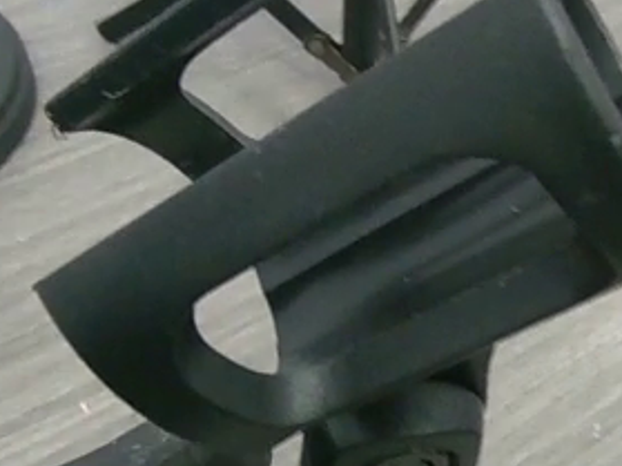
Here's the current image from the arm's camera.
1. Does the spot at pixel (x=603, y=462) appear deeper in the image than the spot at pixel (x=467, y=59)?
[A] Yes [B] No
A
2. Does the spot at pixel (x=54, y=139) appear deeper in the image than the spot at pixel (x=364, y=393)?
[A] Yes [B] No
A
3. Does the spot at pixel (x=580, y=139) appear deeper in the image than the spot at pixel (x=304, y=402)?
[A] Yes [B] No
B
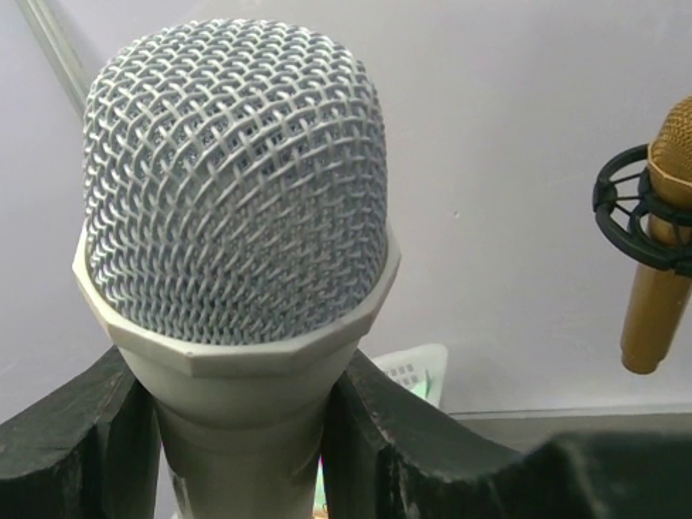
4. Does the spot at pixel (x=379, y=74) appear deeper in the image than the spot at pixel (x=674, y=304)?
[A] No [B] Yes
B
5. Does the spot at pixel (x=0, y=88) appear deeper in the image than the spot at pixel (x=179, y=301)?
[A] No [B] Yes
B
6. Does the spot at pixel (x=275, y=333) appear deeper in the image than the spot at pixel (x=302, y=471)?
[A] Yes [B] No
B
